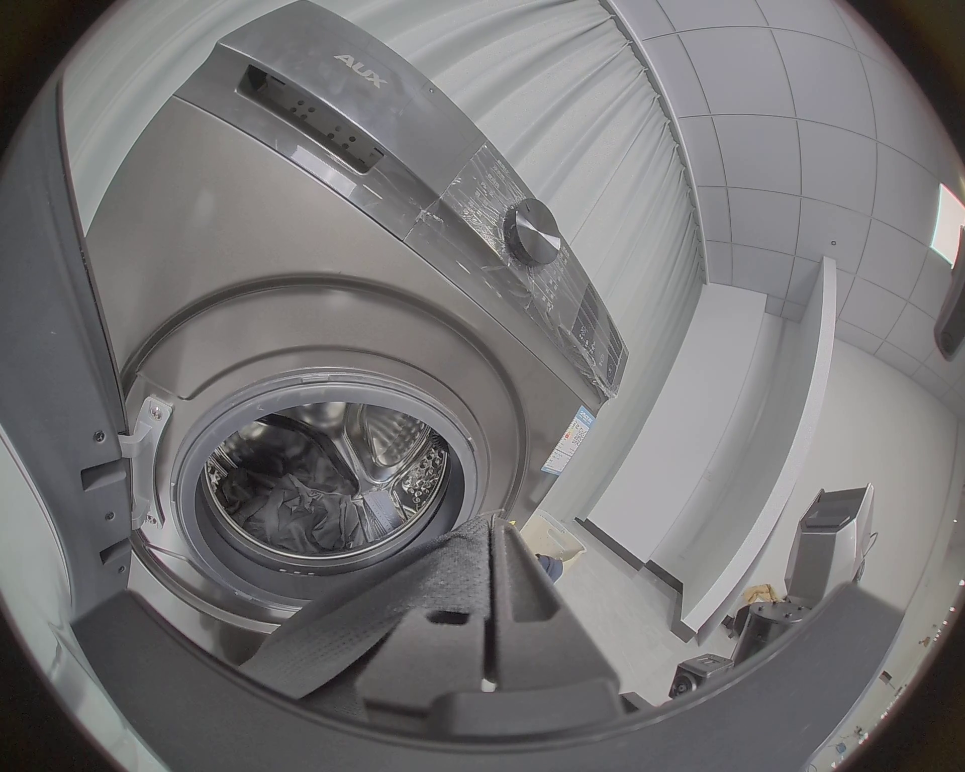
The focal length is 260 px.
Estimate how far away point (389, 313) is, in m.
0.19
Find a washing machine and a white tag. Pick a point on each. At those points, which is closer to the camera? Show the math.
Washing machine: at (363, 347), depth ≈ 18.6 cm
White tag: at (584, 419), depth ≈ 37.9 cm
Comparison: 18.6 < 37.9
Closer: washing machine
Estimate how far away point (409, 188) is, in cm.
14.5
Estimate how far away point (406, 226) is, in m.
0.16
